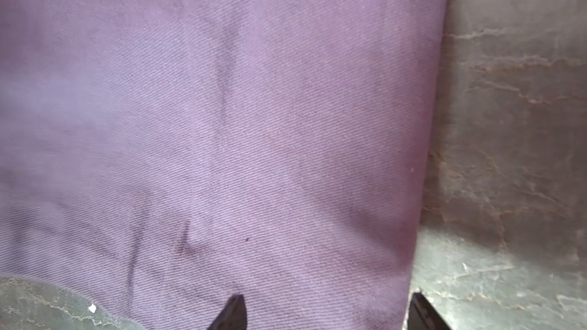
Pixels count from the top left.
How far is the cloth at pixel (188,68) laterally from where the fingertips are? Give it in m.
About 0.077 meters left, I think.

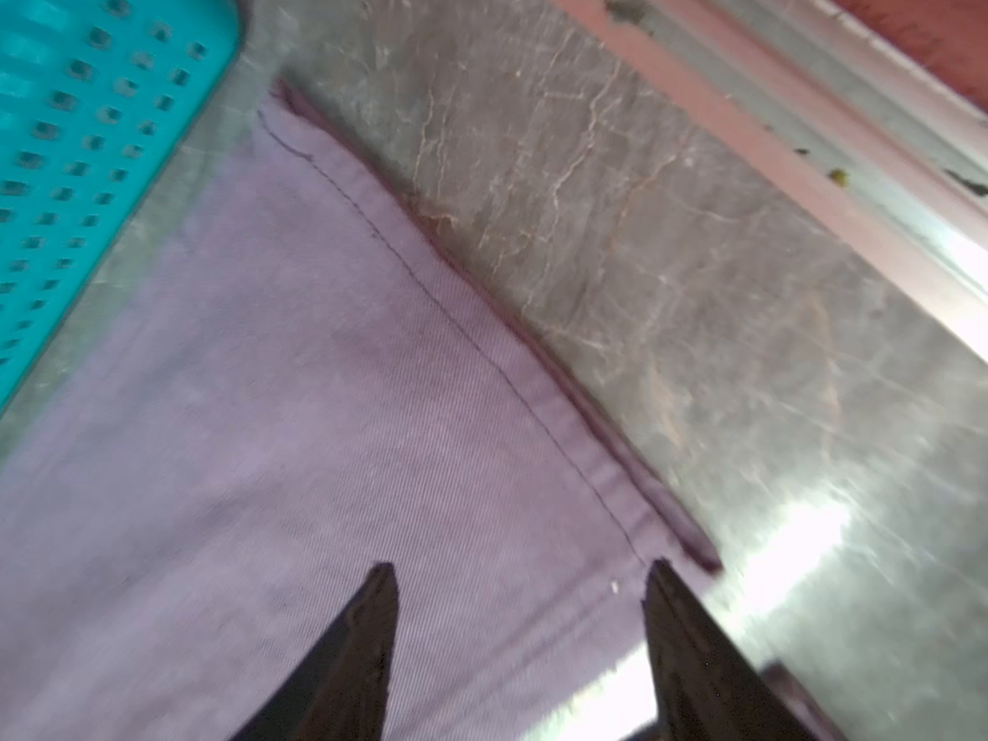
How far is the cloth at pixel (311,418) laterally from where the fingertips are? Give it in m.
About 0.080 meters left, I think.

